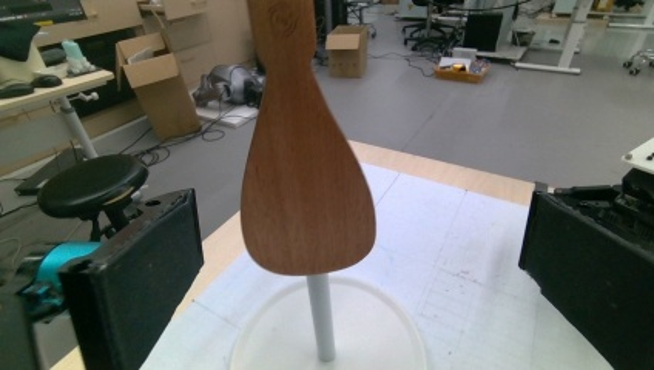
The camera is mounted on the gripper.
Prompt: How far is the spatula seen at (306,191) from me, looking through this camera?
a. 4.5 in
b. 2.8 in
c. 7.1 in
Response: c. 7.1 in

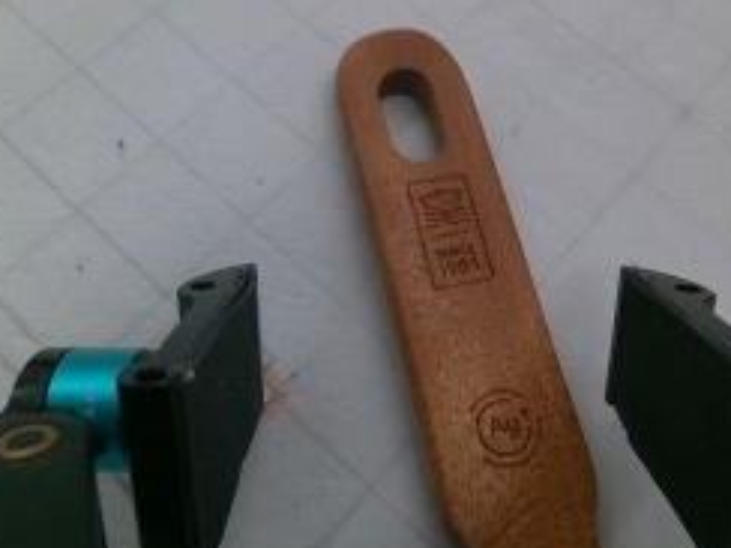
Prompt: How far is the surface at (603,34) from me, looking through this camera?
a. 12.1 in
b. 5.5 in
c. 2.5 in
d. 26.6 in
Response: b. 5.5 in

